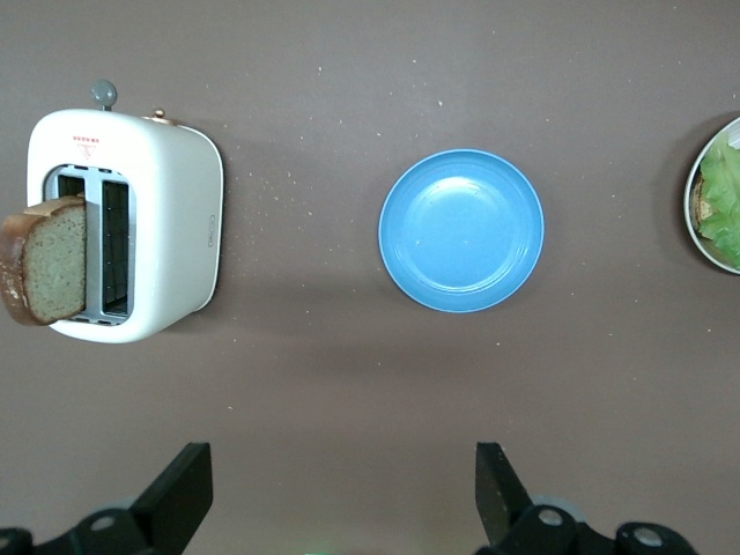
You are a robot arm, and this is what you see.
### After a horizontal flip of this photo, the gripper would be on which side of the toaster: left or right?
Left

### Is a rightward sweep from the image centre the one that risks meeting the toaster?
No

